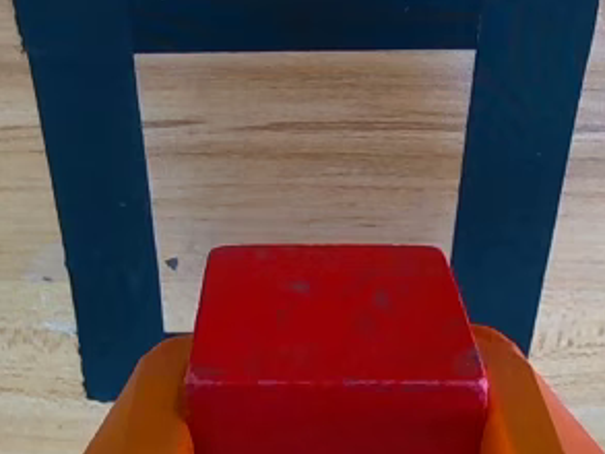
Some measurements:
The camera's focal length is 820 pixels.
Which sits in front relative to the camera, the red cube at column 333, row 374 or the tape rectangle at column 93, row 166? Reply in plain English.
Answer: Between the tape rectangle at column 93, row 166 and the red cube at column 333, row 374, the nearer to the camera turns out to be the red cube.
